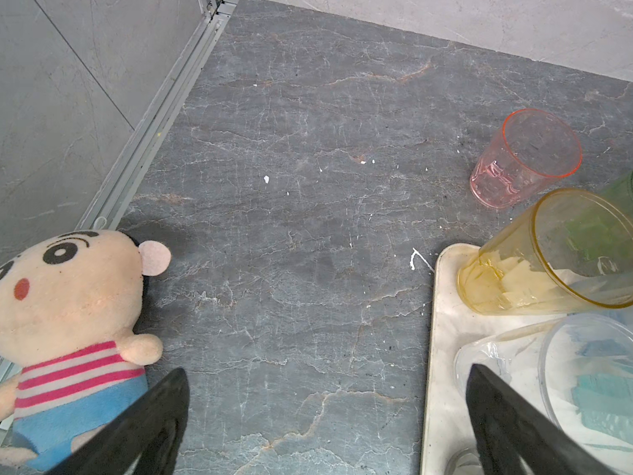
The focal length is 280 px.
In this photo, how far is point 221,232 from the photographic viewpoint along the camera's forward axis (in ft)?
1.108

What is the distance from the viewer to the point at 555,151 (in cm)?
30.7

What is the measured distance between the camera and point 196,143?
37.8 centimetres

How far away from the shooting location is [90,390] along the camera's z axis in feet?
0.740

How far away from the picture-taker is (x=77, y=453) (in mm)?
66

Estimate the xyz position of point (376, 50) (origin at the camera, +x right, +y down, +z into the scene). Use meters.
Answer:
(0.098, -0.284, 0.445)

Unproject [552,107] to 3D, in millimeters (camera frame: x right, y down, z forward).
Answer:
(366, -189, 415)

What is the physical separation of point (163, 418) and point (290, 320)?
222 millimetres

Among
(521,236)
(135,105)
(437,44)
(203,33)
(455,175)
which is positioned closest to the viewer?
(521,236)

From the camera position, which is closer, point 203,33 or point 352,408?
point 352,408

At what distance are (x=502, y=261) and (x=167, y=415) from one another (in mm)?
242

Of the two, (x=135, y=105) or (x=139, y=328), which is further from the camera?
(x=135, y=105)

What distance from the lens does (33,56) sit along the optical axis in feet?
0.957

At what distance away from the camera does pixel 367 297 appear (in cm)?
31.4

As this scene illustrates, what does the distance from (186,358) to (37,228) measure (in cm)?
23.6

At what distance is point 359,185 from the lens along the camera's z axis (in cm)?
36.1

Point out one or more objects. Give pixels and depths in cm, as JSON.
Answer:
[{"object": "striped plush doll", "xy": [61, 300], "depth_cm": 22.5}]

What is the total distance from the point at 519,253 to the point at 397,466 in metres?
0.209
